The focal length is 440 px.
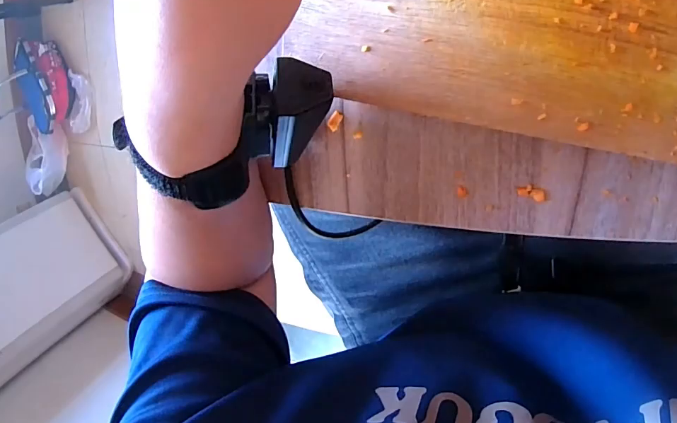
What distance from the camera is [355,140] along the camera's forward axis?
0.855ft

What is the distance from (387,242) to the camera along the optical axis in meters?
0.448

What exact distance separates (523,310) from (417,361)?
0.368 feet

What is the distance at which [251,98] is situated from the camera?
0.701 feet

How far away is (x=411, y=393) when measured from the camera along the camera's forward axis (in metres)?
0.257

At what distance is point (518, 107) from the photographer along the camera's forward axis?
194 mm

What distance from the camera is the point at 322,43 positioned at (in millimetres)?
222

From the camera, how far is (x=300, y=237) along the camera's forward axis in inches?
19.21

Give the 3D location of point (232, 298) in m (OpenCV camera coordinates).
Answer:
(-0.080, 0.066, 0.318)

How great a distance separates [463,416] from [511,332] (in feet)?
0.327

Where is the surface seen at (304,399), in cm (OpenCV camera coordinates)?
(-2.5, 11.8, 25.4)

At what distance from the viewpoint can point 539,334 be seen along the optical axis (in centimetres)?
30.3

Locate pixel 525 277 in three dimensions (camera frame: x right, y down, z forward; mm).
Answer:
(170, 67, 378)

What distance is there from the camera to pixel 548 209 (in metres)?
0.230

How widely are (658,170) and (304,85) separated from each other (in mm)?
198
